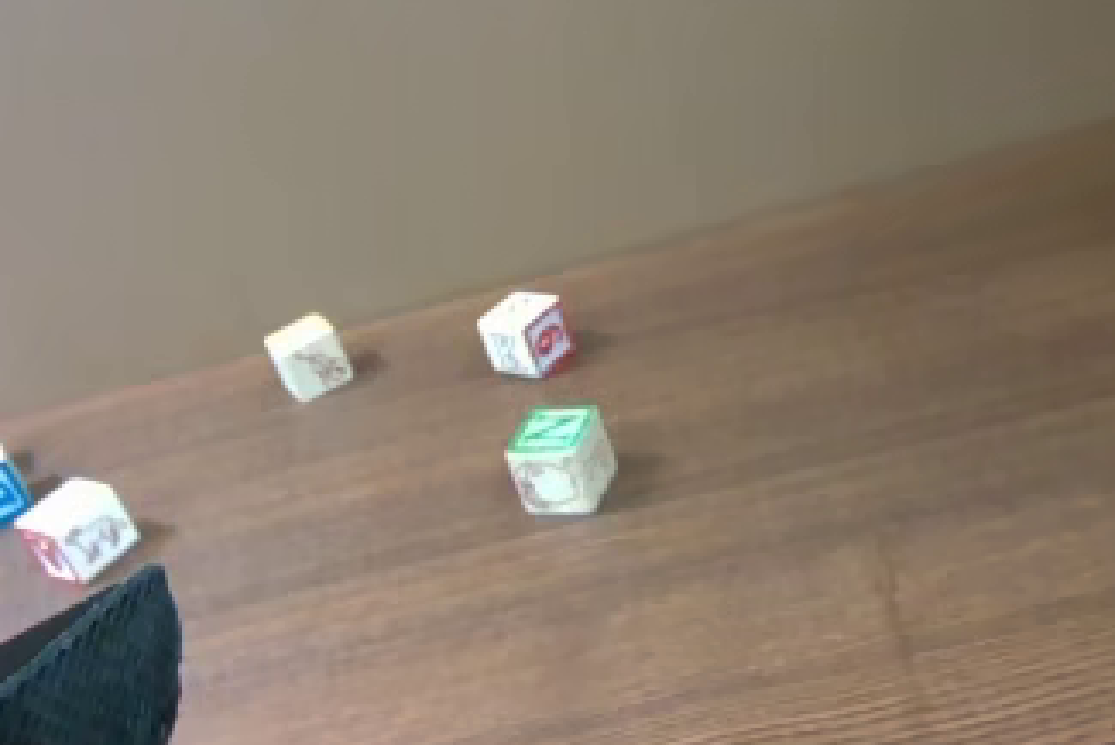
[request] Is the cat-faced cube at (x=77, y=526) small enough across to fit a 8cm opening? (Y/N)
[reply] Y
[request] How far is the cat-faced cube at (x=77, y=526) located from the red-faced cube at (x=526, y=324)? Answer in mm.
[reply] 204mm
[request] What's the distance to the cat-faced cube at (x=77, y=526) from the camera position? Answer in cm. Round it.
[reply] 46cm
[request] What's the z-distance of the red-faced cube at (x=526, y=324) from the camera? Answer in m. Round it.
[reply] 0.52m
